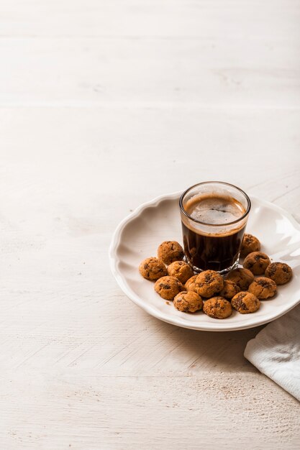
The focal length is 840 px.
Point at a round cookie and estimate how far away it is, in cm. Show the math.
Pixel: (188, 302)
Opposite edges: (174, 300), (202, 303)
Size in pixels = sqrt((202 - 174)^2 + (303 - 300)^2) = 28 px
Real size: about 2.5 cm
Distance = focal length * real size / size in pixels = 840 * 2.5 / 28 = 75.0 cm
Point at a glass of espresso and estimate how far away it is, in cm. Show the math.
Pixel: (214, 225)
Opposite edges: (211, 269), (216, 181)
Size in pixels = sqrt((216 - 211)^2 + (269 - 181)^2) = 88 px
Real size: about 8.3 cm
Distance = focal length * real size / size in pixels = 840 * 8.3 / 88 = 79.2 cm
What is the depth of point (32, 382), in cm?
72.9
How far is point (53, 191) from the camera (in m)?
0.956
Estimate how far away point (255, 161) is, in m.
0.994
